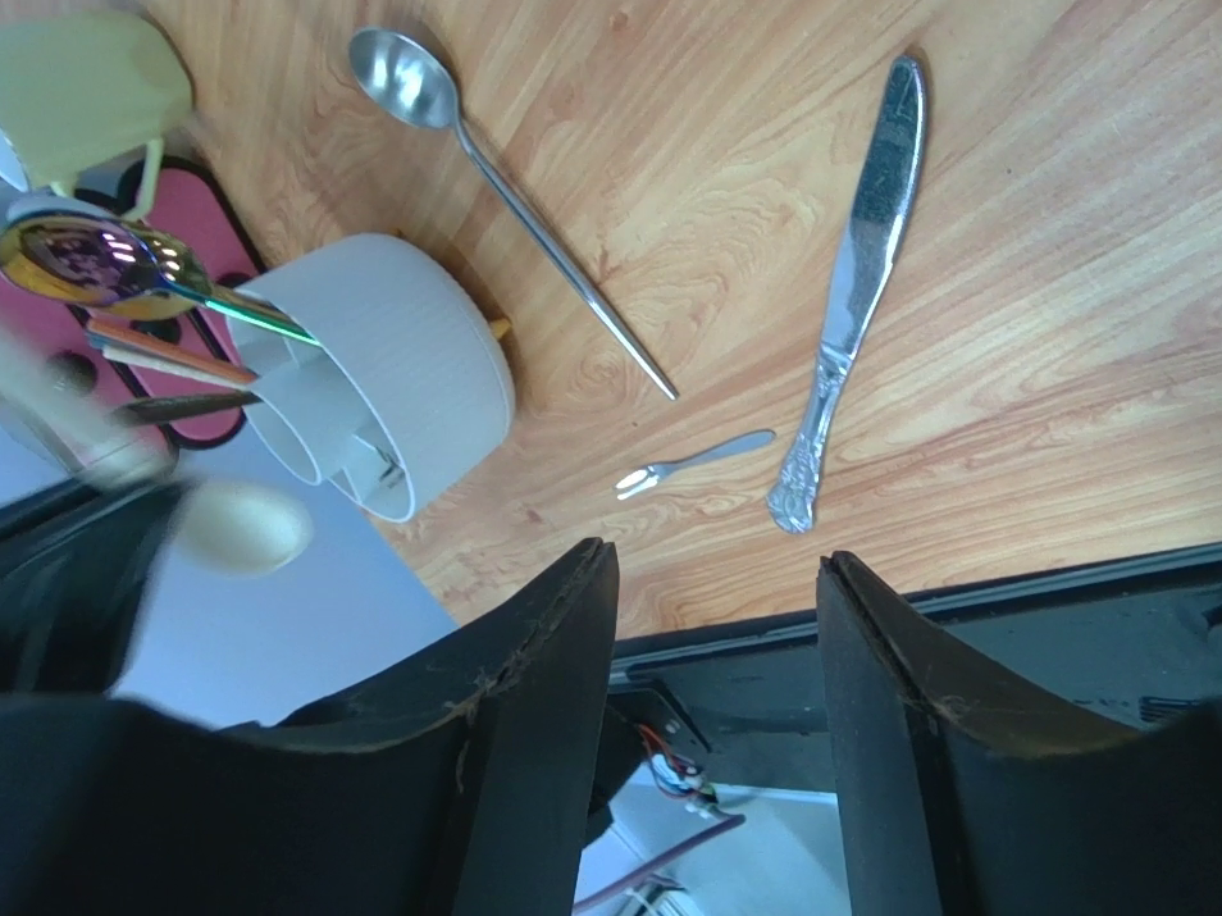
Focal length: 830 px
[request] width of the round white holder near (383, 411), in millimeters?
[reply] Close to 142 mm.
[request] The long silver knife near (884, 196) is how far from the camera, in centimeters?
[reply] Depth: 26.7 cm.
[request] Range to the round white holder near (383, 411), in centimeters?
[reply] The depth is 40.1 cm.
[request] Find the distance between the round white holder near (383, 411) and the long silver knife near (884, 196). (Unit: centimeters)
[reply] About 26.2 cm.
